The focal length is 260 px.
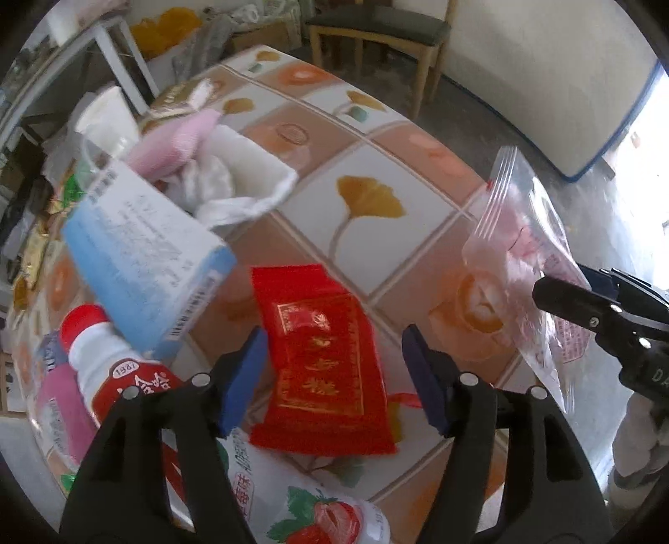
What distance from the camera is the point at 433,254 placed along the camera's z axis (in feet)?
0.515

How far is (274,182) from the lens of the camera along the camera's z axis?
15.1 centimetres

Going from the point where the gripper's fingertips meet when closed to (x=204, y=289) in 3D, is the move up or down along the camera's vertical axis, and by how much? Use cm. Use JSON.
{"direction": "up", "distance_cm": 2.3}

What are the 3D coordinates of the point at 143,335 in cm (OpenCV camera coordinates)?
(-9.0, 3.2, 9.2)

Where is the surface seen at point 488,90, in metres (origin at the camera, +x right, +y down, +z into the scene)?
(0.704, -0.813, 0.830)

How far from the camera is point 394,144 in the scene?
0.195m

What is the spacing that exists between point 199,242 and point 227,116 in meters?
0.194

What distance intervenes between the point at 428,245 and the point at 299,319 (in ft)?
0.308

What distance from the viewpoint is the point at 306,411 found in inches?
4.22

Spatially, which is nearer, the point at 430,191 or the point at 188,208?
the point at 188,208

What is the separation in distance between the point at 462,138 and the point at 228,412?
1074 millimetres

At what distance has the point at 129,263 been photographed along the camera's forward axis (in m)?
0.101

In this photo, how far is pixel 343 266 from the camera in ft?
0.517

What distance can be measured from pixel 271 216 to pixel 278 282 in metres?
0.064

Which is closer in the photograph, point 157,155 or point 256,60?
point 157,155

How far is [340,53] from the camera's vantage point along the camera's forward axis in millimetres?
951

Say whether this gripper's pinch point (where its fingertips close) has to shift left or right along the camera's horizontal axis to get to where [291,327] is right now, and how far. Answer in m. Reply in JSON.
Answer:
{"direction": "left", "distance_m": 0.022}

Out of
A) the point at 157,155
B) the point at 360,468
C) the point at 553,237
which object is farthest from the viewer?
the point at 157,155

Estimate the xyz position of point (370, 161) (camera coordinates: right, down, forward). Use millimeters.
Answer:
(26, -80, 187)

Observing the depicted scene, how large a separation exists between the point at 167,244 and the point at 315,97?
8.28 inches

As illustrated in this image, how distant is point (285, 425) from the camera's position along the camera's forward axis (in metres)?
0.102

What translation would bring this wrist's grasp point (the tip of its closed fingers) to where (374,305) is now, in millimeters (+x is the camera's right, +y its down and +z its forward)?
(22, -12, 17)

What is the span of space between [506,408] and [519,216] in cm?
7.7

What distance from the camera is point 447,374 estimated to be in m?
0.077

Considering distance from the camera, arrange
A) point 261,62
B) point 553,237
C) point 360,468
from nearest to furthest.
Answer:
point 553,237 → point 360,468 → point 261,62

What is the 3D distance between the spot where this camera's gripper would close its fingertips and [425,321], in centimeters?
5.4
